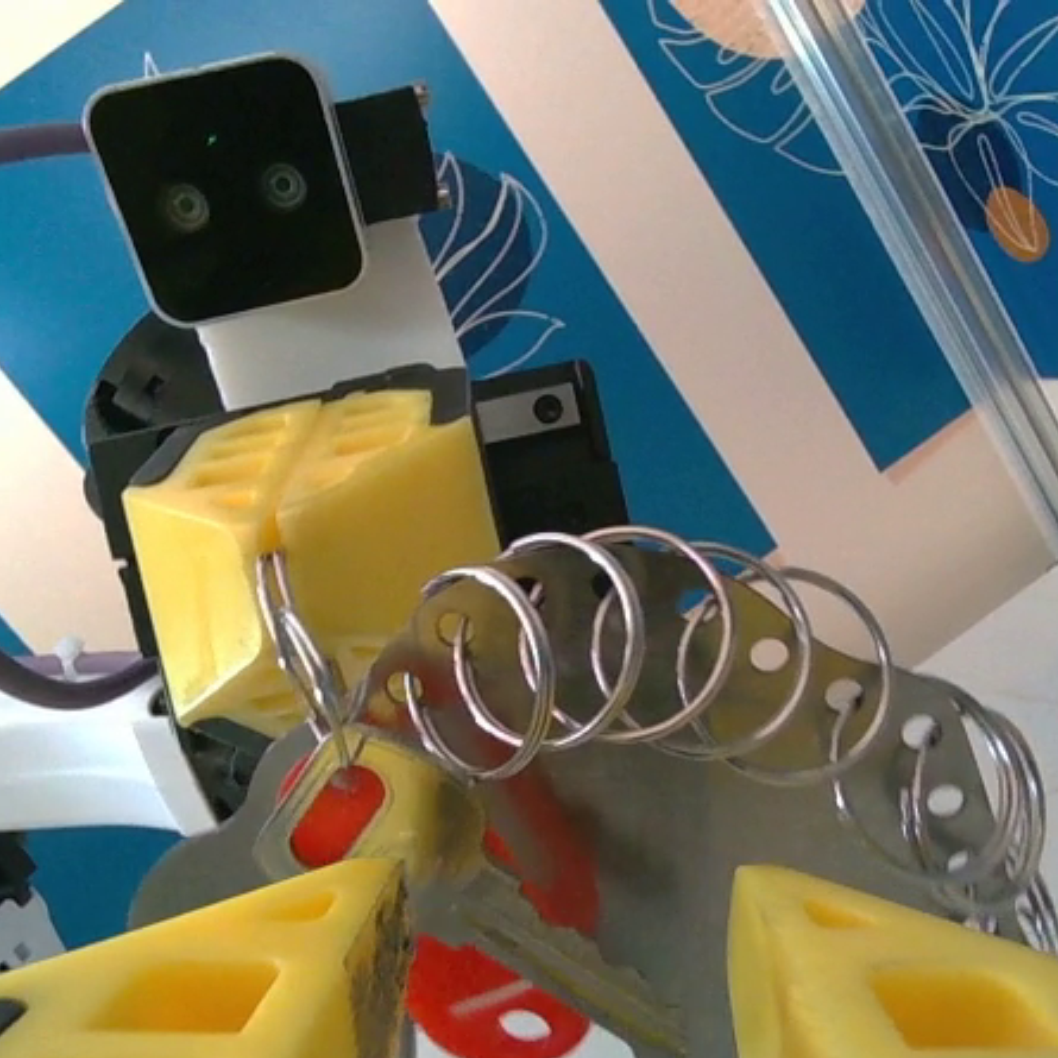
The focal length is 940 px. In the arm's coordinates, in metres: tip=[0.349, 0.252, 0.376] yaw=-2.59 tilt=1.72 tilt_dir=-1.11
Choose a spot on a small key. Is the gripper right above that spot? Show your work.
Small key: pixel (426, 826)
Spot straight below the gripper: below the picture
Offset right in the picture ≈ -0.012 m
Offset up in the picture ≈ 0.011 m
Picture right, in the arm's axes = (cos(yaw), sin(yaw)) = (cos(-2.59), sin(-2.59)) = (-0.852, -0.524)
Picture up, in the arm's axes = (-sin(yaw), cos(yaw)) = (0.524, -0.852)
Move = offset right × picture right + offset up × picture up = -0.012 × (-0.852, -0.524) + 0.011 × (0.524, -0.852) = (0.016, -0.003) m
New position = tip + move = (0.349, 0.252) + (0.016, -0.003) = (0.365, 0.249) m
Distance to move = √(0.016² + (-0.003)²) = 0.016 m
Lined up (within 0.02 m)? 0.016 < 0.02, so yes
